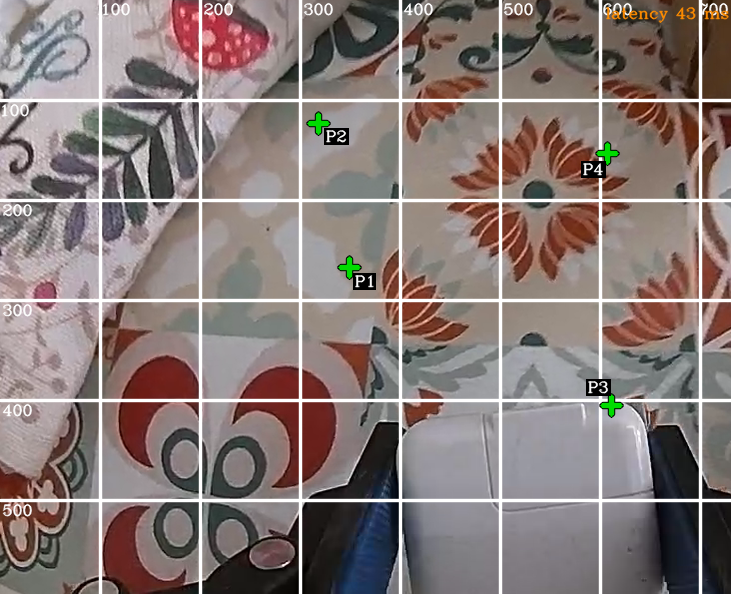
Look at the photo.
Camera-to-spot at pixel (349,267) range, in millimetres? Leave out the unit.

191

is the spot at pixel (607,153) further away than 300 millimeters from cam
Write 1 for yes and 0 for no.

0

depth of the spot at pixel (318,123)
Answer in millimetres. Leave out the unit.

216

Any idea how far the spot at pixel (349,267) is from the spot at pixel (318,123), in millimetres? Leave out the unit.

60

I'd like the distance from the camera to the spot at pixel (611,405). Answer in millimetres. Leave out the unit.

95

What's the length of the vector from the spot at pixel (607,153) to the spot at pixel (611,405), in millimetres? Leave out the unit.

117

